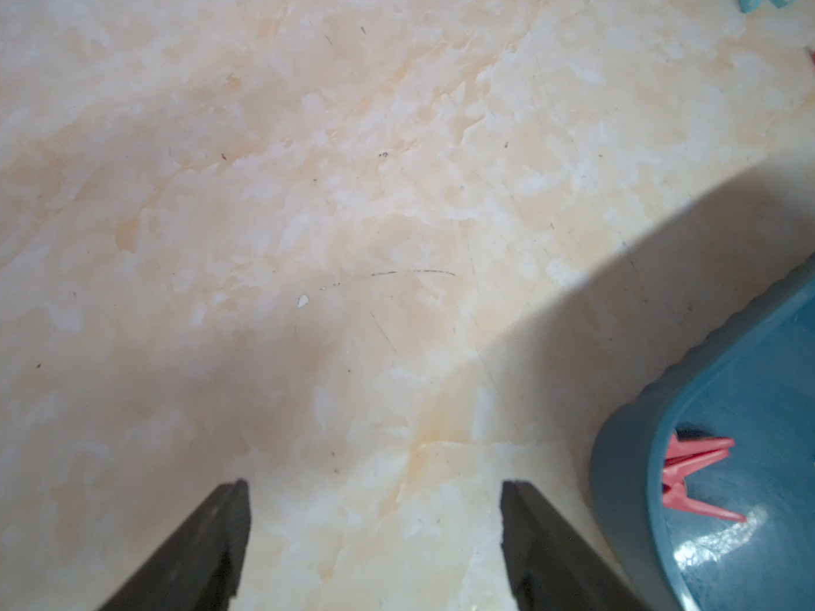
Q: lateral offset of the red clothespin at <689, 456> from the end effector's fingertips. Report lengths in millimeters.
right: 151

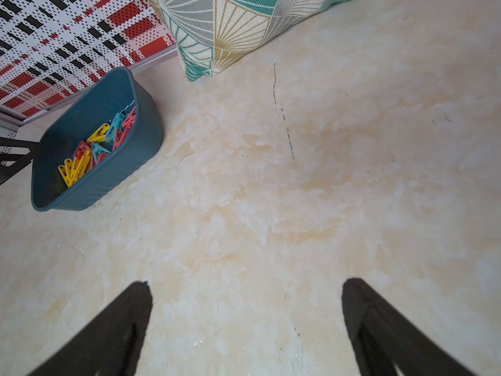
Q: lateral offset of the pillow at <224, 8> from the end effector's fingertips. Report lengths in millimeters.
left: 22

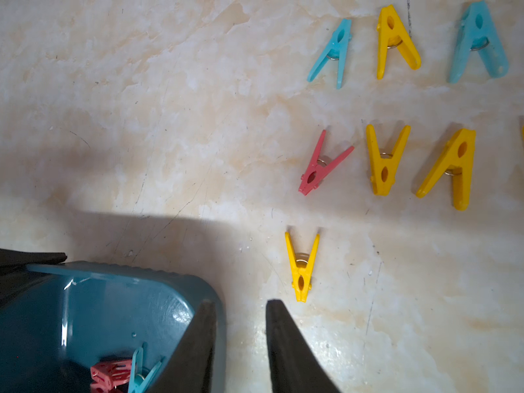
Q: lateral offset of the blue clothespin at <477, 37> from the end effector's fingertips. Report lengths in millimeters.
right: 181

